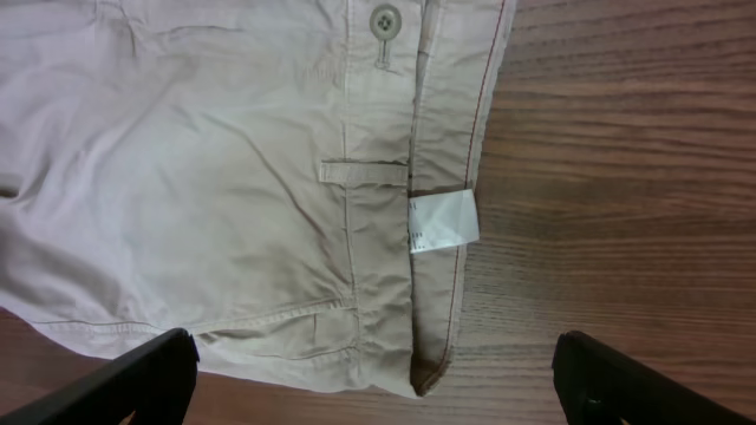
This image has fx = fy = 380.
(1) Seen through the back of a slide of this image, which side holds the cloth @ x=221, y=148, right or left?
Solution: right
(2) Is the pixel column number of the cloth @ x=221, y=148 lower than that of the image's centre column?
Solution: yes
